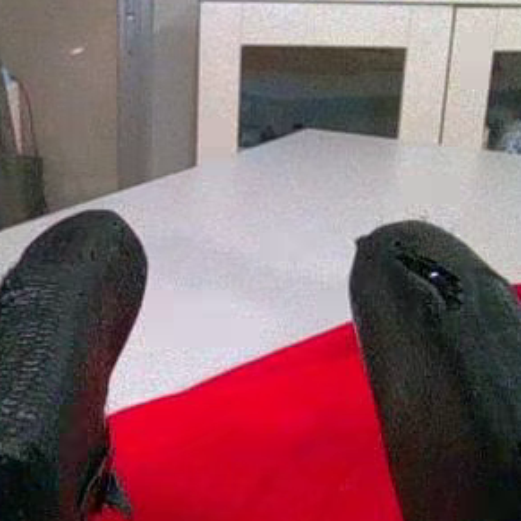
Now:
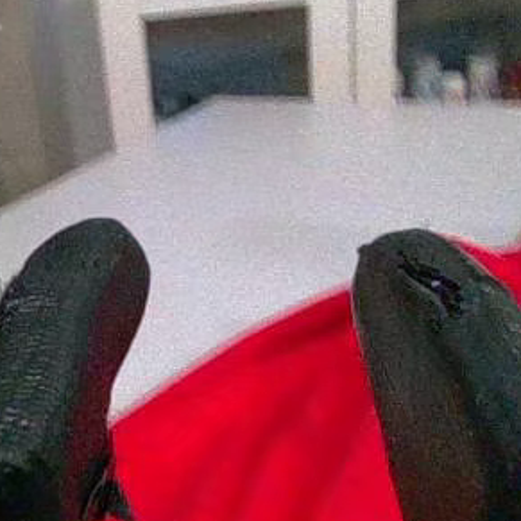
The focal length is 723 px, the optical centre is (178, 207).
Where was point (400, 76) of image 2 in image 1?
[488, 130]
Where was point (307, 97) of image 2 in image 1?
[393, 139]
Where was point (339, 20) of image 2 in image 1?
[434, 69]
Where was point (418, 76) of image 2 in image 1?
[506, 133]
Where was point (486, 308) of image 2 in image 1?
on the gripper
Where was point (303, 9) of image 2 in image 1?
[399, 55]
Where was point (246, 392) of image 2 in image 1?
hidden
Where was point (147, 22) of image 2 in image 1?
[244, 52]
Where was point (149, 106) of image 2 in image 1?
[235, 135]
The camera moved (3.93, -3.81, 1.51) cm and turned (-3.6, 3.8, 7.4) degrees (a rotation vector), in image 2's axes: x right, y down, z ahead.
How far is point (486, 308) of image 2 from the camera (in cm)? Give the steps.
Match in image 1: it moves with the camera, so can't triangulate
Estimated depth ≈ 7.1 cm
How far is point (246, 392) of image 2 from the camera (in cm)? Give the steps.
Match in image 1: hidden, so can't triangulate
Estimated depth ≈ 28.3 cm
